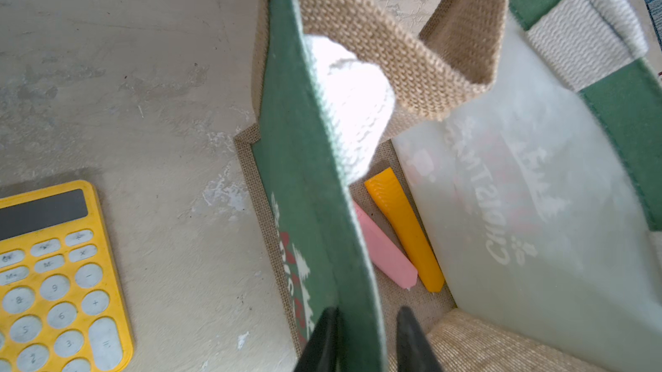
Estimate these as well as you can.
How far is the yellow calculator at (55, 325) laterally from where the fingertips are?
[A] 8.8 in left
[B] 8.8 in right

A

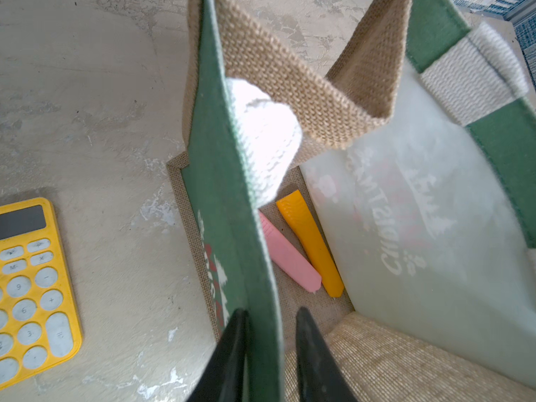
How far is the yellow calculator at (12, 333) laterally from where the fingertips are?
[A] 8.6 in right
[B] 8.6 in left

B

